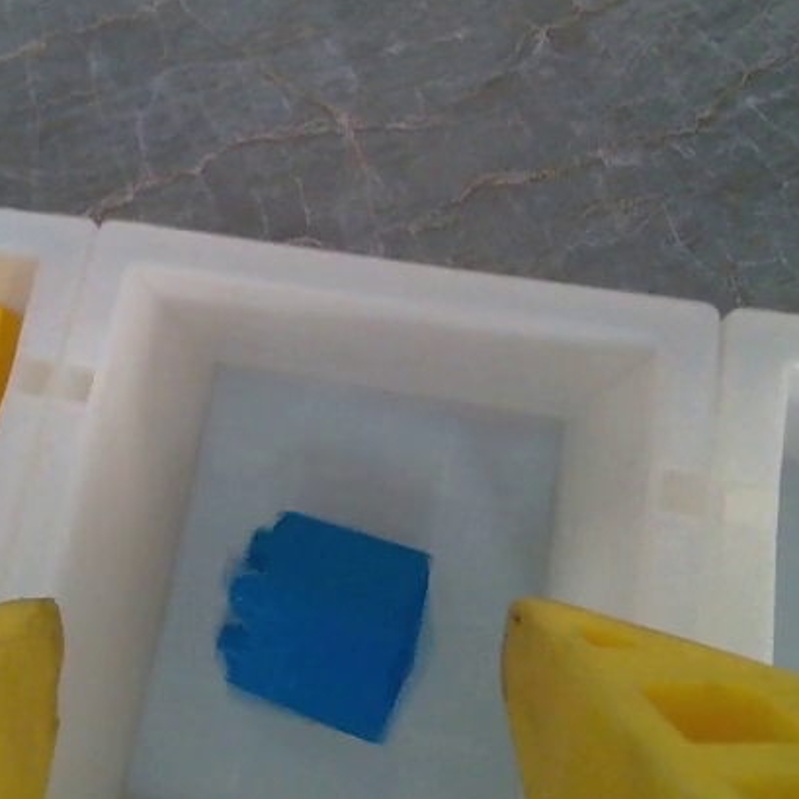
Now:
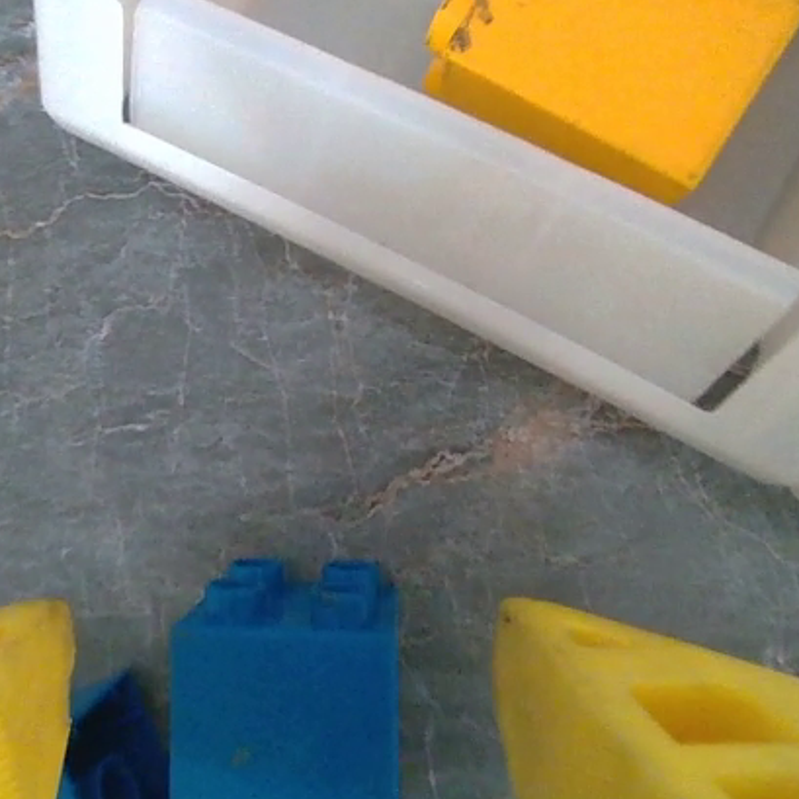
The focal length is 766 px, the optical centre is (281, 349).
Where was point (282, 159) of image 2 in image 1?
out of view
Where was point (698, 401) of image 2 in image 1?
out of view
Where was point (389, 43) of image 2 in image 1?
out of view
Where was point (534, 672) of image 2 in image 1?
on the gripper
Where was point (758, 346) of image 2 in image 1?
out of view
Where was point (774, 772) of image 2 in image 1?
on the gripper
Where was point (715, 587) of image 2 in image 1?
out of view
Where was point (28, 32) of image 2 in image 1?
out of view
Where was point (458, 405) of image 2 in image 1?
out of view
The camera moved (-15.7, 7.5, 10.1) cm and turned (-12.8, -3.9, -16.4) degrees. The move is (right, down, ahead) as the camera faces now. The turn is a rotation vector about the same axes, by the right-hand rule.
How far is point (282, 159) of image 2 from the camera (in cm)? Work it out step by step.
Same point in image 1: out of view, so can't triangulate
Estimated depth ≈ 10.5 cm
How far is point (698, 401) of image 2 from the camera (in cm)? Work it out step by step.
Same point in image 1: out of view, so can't triangulate
Estimated depth ≈ 9.7 cm
